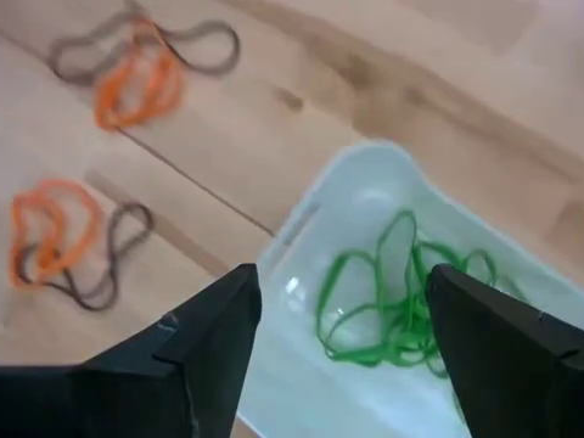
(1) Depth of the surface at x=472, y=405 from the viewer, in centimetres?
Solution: 8.2 centimetres
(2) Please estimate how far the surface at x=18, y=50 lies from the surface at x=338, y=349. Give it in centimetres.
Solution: 33.1 centimetres
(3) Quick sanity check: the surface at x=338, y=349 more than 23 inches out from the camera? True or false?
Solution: False
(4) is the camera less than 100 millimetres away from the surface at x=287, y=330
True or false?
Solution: False
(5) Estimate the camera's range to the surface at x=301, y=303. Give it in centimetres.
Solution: 25.1 centimetres
